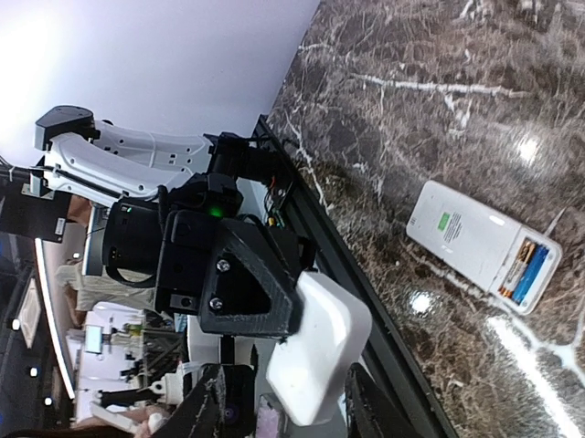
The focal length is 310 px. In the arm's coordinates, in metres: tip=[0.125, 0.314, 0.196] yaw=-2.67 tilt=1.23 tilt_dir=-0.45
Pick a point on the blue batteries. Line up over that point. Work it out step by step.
Blue batteries: pixel (529, 269)
Where the gripper would land: (314, 376)
Error right in the image ≈ 0.032 m
Error up in the image ≈ 0.044 m
Image right, in the arm's axes = (cos(yaw), sin(yaw)) = (cos(-2.67), sin(-2.67)) = (-0.891, -0.454)
Image up, in the arm's axes = (-sin(yaw), cos(yaw)) = (0.454, -0.891)
Move = error right × image right + error up × image up = 0.032 × (-0.891, -0.454) + 0.044 × (0.454, -0.891) = (-0.009, -0.054) m
Target = tip + move = (0.125, 0.314) + (-0.009, -0.054) = (0.116, 0.260) m
Length of the move = √((-0.009)² + (-0.054)²) = 0.055 m
Lined up already (within 0.02 m)? 0.055 ≥ 0.02, so no
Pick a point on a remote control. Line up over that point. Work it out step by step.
Remote control: pixel (475, 242)
Where the gripper would land: (314, 376)
Error right in the image ≈ -0.006 m (as if seen from straight overhead; perspective puts the point's pixel right of the landing spot)
Error up in the image ≈ 0.076 m
Image right, in the arm's axes = (cos(yaw), sin(yaw)) = (cos(-2.67), sin(-2.67)) = (-0.891, -0.454)
Image up, in the arm's axes = (-sin(yaw), cos(yaw)) = (0.454, -0.891)
Move = error right × image right + error up × image up = -0.006 × (-0.891, -0.454) + 0.076 × (0.454, -0.891) = (0.040, -0.065) m
Target = tip + move = (0.125, 0.314) + (0.040, -0.065) = (0.165, 0.249) m
Length of the move = √(0.040² + (-0.065)²) = 0.076 m
Lined up already (within 0.02 m)? 0.076 ≥ 0.02, so no
